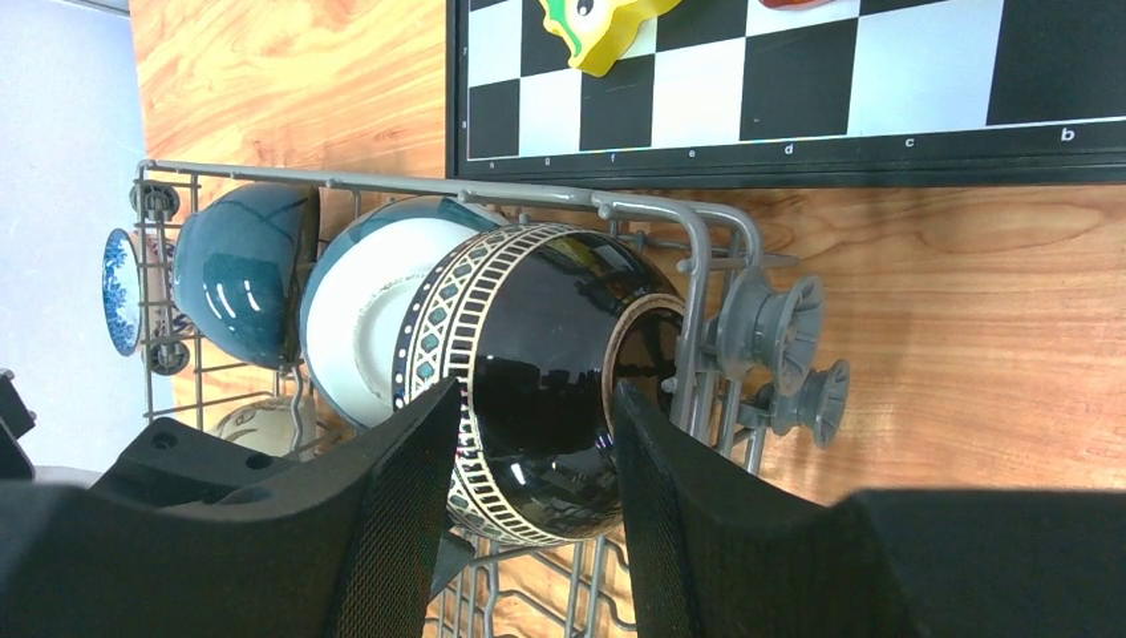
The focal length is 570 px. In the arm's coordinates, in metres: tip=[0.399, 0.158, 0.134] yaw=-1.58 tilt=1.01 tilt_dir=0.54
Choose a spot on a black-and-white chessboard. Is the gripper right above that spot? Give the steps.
Black-and-white chessboard: pixel (854, 92)
Where the gripper would land: (545, 388)
Gap right in the picture ~ 0.054 m
Gap up in the picture ~ 0.088 m
Picture right, in the arm's axes = (cos(yaw), sin(yaw)) = (cos(-1.58), sin(-1.58)) = (-0.009, -1.000)
Picture up, in the arm's axes = (-sin(yaw), cos(yaw)) = (1.000, -0.009)
Move = gap right * picture right + gap up * picture up = 0.054 * (-0.009, -1.000) + 0.088 * (1.000, -0.009) = (0.088, -0.055) m
New position = tip + move = (0.399, 0.158) + (0.088, -0.055) = (0.487, 0.103) m
Distance to move = sqrt(0.088**2 + (-0.055)**2) = 0.104 m
Lined up (within 0.02 m)? 0.104 >= 0.02, so no
